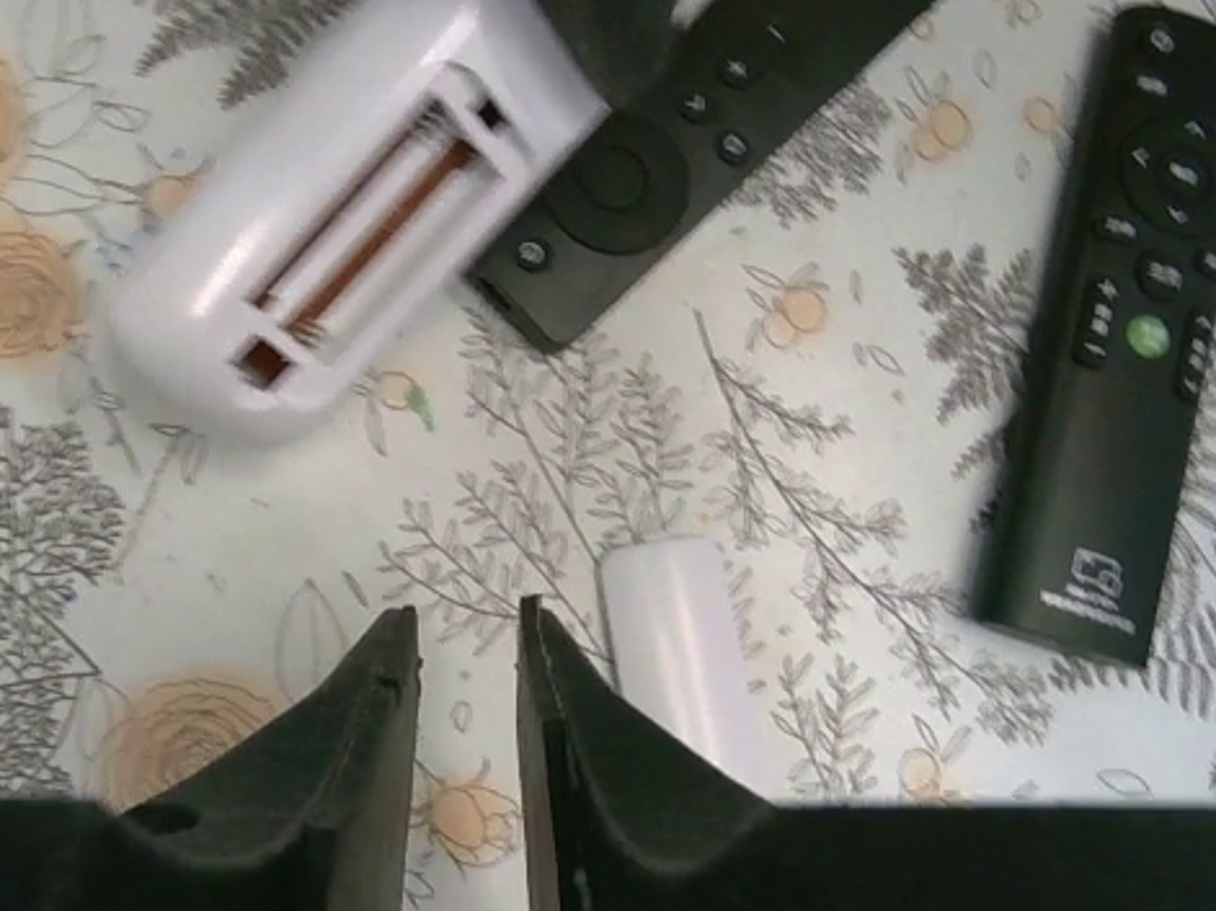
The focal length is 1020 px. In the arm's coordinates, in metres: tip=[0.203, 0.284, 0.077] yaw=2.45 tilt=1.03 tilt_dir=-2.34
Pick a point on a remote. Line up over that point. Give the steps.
Remote: at (1098, 445)
Going straight down, the gripper lands at: (433, 638)
Error right in the picture ≈ 0.142 m
Error up in the picture ≈ 0.041 m
Picture right, in the arm's axes = (cos(yaw), sin(yaw)) = (cos(2.45), sin(2.45)) = (-0.770, 0.638)
Picture up, in the arm's axes = (-sin(yaw), cos(yaw)) = (-0.638, -0.770)
Move = error right · picture right + error up · picture up = 0.142 · (-0.770, 0.638) + 0.041 · (-0.638, -0.770) = (-0.135, 0.059) m
Goal = tip + move = (0.203, 0.284) + (-0.135, 0.059) = (0.068, 0.343) m
Distance to move = √((-0.135)² + 0.059²) = 0.147 m
Lined up already (within 0.02 m)? 0.147 ≥ 0.02, so no
